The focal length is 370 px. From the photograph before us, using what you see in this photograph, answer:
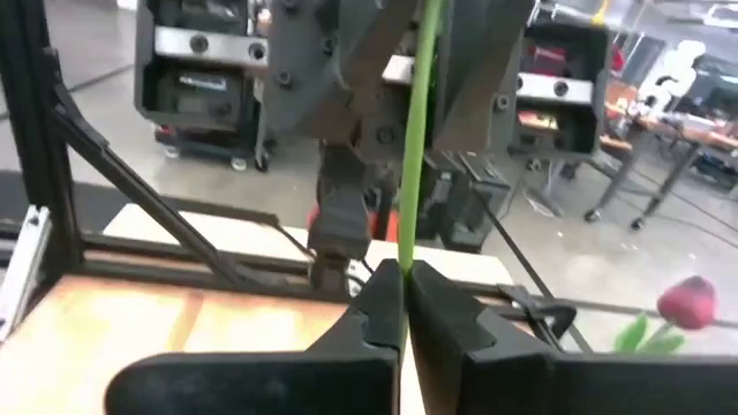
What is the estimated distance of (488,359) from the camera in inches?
2.17

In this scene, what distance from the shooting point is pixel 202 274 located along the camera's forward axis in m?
0.54

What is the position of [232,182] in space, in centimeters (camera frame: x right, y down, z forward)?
(-92.0, -17.7, 245.8)

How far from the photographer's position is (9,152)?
221.4 centimetres

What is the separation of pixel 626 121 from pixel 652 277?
1.31 meters

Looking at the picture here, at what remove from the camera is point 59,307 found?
1.511ft

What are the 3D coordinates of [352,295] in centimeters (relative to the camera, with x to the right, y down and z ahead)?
(-3.0, 13.4, 58.0)

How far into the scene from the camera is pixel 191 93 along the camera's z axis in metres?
0.14

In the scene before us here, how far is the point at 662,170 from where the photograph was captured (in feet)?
14.02

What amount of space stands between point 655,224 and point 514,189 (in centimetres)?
152.4

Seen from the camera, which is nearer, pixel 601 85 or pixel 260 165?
pixel 601 85

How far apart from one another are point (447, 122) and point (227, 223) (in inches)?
25.18

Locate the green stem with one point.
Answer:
(406, 247)

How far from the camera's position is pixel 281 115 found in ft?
0.41

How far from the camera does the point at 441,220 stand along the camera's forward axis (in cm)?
233.3

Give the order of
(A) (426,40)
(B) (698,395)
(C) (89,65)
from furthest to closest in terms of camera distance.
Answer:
(C) (89,65)
(A) (426,40)
(B) (698,395)

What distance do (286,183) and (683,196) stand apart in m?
5.15

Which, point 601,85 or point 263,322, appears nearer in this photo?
point 601,85
